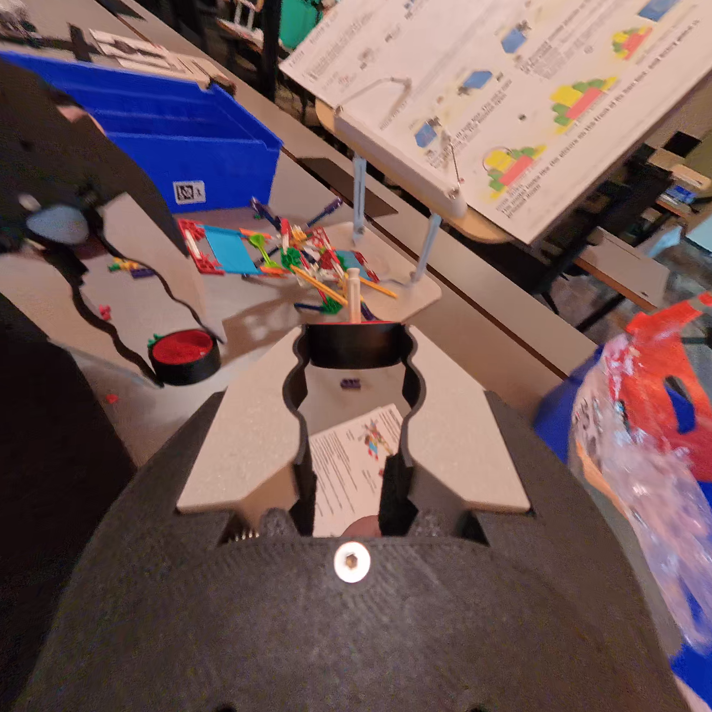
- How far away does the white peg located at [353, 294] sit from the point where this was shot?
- 14.4 cm
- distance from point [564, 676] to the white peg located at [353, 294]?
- 13.0 cm
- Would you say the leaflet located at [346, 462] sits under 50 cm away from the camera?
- Yes
